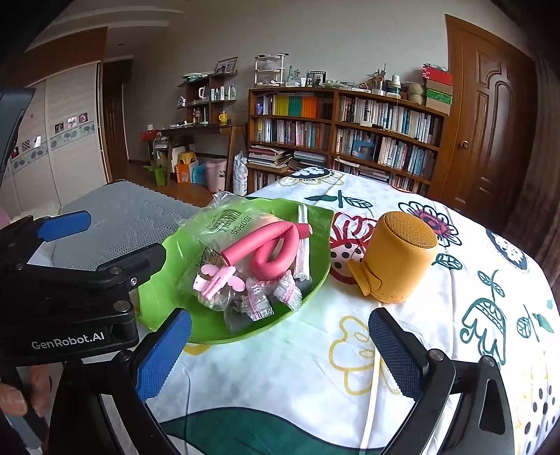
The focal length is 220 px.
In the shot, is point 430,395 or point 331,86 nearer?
point 430,395

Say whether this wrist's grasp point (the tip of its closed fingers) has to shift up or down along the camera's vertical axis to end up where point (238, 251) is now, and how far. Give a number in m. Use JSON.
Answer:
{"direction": "up", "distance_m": 0.032}

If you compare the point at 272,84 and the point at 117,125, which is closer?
the point at 272,84

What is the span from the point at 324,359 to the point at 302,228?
0.13m

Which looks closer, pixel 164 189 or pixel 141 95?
pixel 164 189

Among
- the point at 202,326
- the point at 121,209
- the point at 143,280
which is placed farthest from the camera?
the point at 121,209

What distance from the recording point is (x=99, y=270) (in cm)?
7.3

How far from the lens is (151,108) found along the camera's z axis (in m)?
2.55

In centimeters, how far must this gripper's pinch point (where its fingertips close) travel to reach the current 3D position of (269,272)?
5.2

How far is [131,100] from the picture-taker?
109.20 inches

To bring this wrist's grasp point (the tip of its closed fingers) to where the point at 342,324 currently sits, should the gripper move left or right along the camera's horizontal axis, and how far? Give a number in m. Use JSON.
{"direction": "right", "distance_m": 0.057}

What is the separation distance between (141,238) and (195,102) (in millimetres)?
2006

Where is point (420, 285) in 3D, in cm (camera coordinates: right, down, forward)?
(17.7, 4.9, 23.1)

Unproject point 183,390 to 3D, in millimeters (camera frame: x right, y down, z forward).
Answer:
(-80, 117, 133)

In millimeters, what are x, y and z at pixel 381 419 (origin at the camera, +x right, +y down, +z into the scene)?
(79, 137, 116)

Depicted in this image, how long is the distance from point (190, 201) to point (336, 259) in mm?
2084

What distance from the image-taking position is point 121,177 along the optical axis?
9.005 ft

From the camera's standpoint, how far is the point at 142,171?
2886mm

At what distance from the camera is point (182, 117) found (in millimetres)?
2291

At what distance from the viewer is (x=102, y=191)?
129.7cm

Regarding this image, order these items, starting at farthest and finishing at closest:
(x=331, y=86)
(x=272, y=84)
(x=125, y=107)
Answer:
(x=125, y=107), (x=272, y=84), (x=331, y=86)

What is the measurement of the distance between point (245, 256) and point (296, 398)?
0.13 metres

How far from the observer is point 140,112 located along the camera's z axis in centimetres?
274.4

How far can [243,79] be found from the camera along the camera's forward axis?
169.8 cm

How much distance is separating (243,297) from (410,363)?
0.443 ft

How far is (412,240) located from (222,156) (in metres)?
2.53

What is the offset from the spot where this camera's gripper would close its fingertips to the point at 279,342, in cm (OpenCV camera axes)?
(-0.4, 4.9, 4.8)
